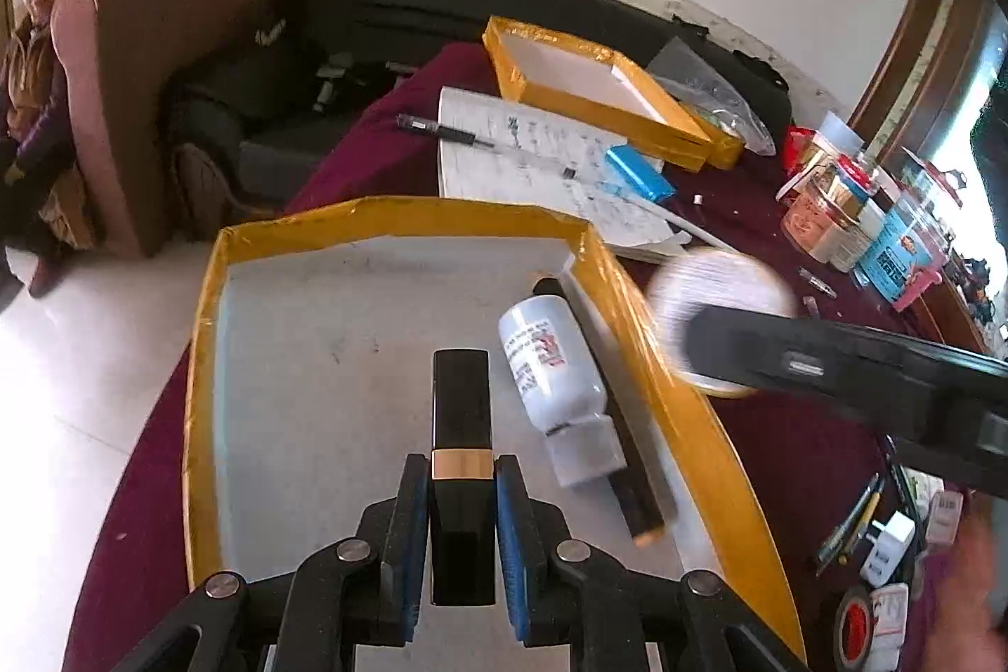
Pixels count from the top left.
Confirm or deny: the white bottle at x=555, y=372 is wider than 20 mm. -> Yes
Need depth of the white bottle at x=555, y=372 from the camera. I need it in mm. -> 167
